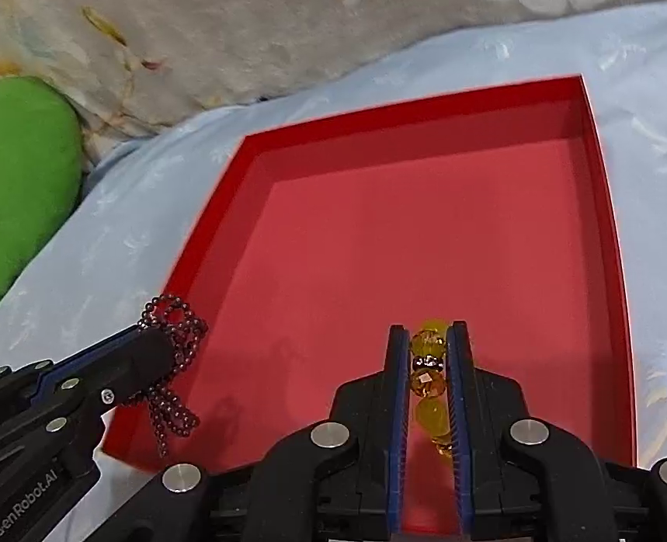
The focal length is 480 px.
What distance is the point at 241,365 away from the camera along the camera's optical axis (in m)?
0.277

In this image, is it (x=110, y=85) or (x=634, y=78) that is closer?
(x=634, y=78)

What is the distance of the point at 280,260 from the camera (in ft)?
1.038

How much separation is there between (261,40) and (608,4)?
1.105ft

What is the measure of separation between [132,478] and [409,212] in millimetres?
239

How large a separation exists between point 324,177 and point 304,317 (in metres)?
0.114

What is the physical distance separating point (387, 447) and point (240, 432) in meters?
0.191

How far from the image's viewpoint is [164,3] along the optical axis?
0.411 meters

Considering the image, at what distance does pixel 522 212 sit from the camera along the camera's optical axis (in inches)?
10.01

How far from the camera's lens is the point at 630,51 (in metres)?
0.261

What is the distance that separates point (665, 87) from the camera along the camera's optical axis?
23.5cm

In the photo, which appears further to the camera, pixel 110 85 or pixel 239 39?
pixel 110 85

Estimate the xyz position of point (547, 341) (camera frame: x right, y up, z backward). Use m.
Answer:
(0.097, -0.034, -0.205)

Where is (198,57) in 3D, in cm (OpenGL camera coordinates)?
(-15.5, 22.3, -47.1)

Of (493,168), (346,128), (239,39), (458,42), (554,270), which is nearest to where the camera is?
(554,270)

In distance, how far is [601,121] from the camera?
256 millimetres

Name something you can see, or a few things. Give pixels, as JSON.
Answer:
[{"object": "yellow bead bracelet", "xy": [430, 384]}]

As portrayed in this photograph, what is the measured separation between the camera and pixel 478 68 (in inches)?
12.36
